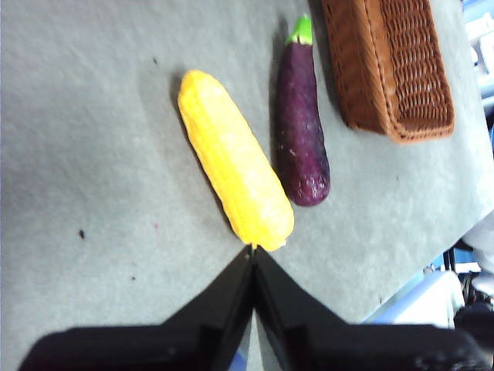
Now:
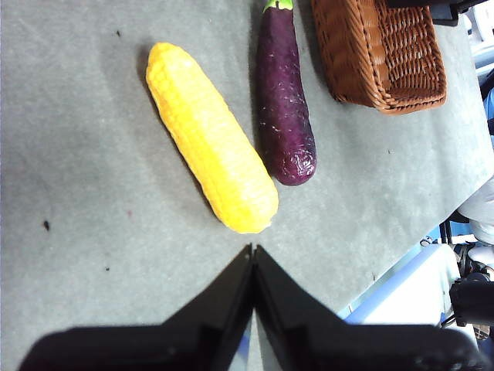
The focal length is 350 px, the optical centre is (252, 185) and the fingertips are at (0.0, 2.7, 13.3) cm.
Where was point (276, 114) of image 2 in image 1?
[294, 138]
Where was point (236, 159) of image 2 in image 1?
[257, 180]
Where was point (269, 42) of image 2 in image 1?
[290, 72]
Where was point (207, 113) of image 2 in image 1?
[232, 136]
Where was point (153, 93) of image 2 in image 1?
[183, 116]
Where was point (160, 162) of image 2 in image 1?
[185, 180]
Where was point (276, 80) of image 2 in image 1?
[295, 108]
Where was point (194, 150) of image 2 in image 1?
[218, 169]
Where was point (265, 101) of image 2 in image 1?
[284, 126]
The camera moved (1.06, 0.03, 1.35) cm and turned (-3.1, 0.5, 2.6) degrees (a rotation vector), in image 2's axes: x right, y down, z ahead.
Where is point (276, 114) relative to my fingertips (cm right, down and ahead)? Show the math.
Same point in image 1: (294, 138)
Lens distortion: small, but there's too little parallax to triangulate reliably
Depth by eye: about 26.9 cm
Right of the camera = (x - centre x) * depth / focal length = (276 - 252) * 26.9 / 350 = 1.8 cm
Down from the camera = (y - centre y) * depth / focal length = (114 - 185) * 26.9 / 350 = -5.5 cm
From the fingertips = (right, down, depth) - fingertips = (1.8, -5.5, 26.9) - (0.0, 2.7, 13.3) = (1.8, -8.2, 13.6) cm
Would the fingertips close on that exact spot? no
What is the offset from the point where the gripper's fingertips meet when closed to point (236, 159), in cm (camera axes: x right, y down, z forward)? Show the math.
Same point in image 1: (257, 180)
Lens distortion: small
With the camera's turn undone = (257, 180) rotated by (3.1, -0.5, -2.6) degrees = (253, 161)
Shift in x = 253 - 236 = 17 px
Pixels from centre = 253 - 252 = 1 px
Depth = (focal length * move right - pixels from centre * move ahead) / shift = (350 * 1.06 - 1 * 1.35) / 17 = (371 - 1.35) / 17 = 369.65 / 17 = 21.7 cm
Right of the camera = (x - centre x) * depth / focal length = (236 - 252) * 21.7 / 350 = -1.0 cm
Down from the camera = (y - centre y) * depth / focal length = (159 - 185) * 21.7 / 350 = -1.6 cm
From the fingertips = (right, down, depth) - fingertips = (-1.0, -1.6, 21.7) - (0.0, 2.7, 13.3) = (-1.0, -4.3, 8.4) cm
Would the fingertips close on that exact spot? no
